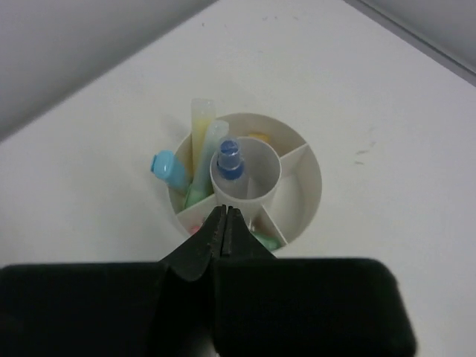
Lateral avoidance of the light-blue stick at 167,168: which direction should the gripper move?
Answer: right
Considering only the image, should the yellow stick at 201,126 be slid left or right to align with the gripper?
Answer: right
